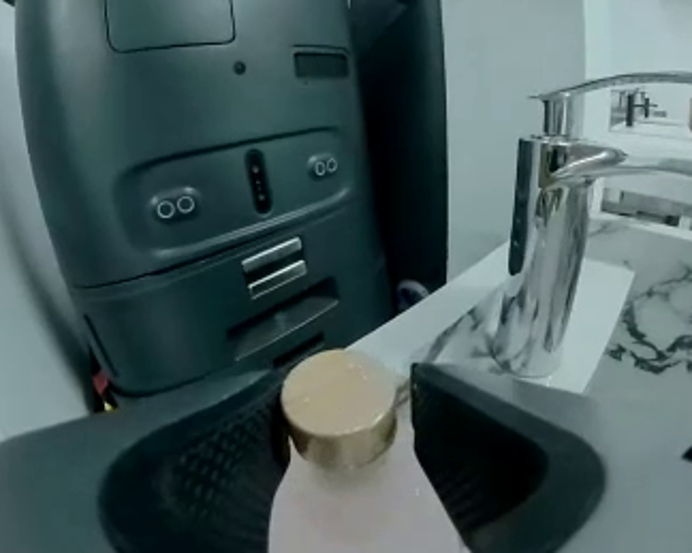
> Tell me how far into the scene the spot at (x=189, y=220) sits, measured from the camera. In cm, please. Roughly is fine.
approx. 40 cm
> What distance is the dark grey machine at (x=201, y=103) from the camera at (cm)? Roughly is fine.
approx. 35 cm
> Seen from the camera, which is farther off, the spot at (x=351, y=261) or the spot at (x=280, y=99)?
the spot at (x=351, y=261)
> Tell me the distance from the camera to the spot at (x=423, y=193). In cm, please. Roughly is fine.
approx. 77 cm
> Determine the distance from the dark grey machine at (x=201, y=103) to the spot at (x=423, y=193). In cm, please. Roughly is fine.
approx. 57 cm
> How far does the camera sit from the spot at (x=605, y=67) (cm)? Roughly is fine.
approx. 38 cm
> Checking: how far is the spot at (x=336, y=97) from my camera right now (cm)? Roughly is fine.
approx. 47 cm
